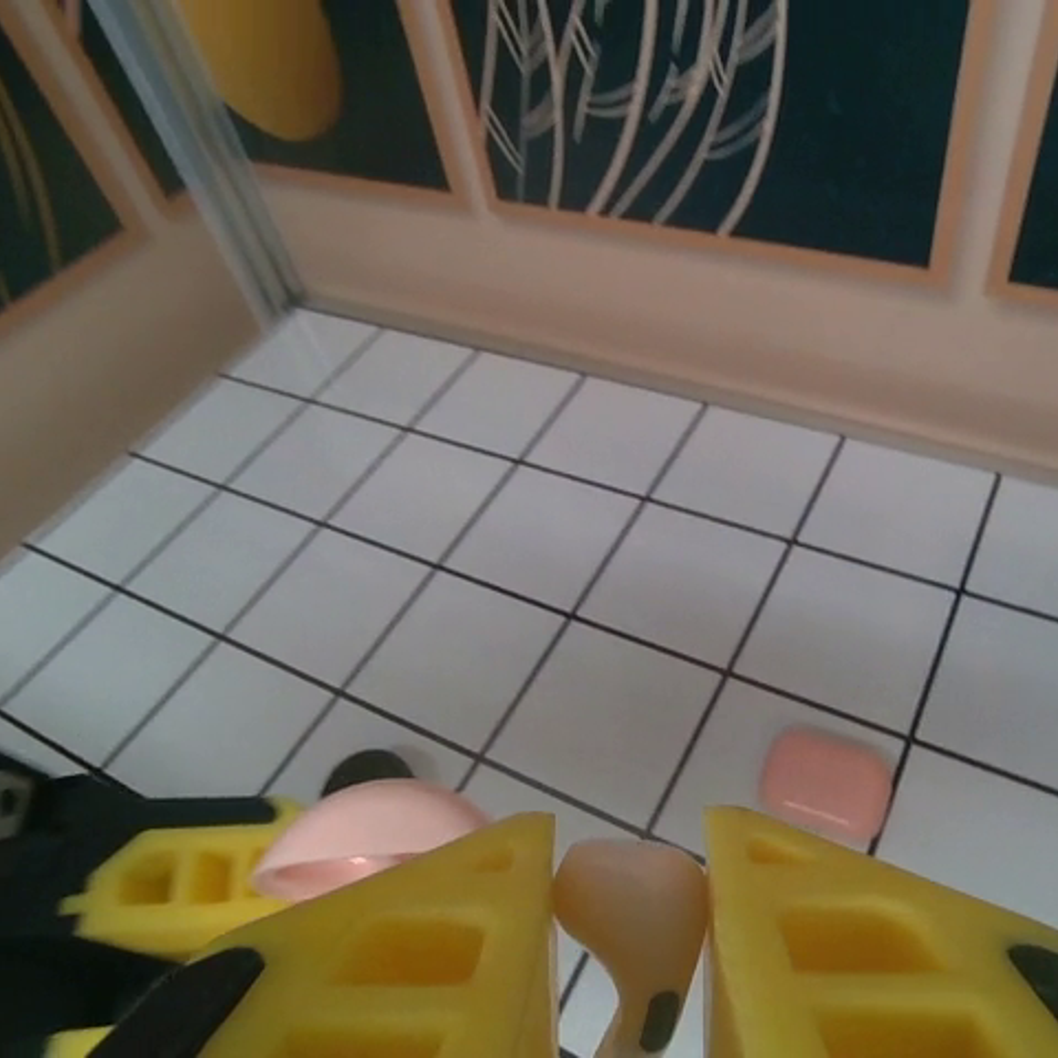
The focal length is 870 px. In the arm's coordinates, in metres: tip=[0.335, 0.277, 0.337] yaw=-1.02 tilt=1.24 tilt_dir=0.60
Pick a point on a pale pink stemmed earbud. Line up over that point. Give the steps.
Pale pink stemmed earbud: pixel (633, 900)
Spot straight below the gripper: (631, 859)
Offset right in the image ≈ 0.000 m
Offset up in the image ≈ -0.005 m
Image right, in the arm's axes = (cos(yaw), sin(yaw)) = (cos(-1.02), sin(-1.02)) = (0.523, -0.852)
Image up, in the arm's axes = (-sin(yaw), cos(yaw)) = (0.852, 0.523)
Move = offset right × image right + offset up × image up = 0.000 × (0.523, -0.852) + (-0.005) × (0.852, 0.523) = (-0.004, -0.003) m
New position = tip + move = (0.335, 0.277) + (-0.004, -0.003) = (0.331, 0.274) m
Distance to move = √((-0.004)² + (-0.003)²) = 0.005 m
Already lined up (within 0.02 m)? 0.005 < 0.02, so yes
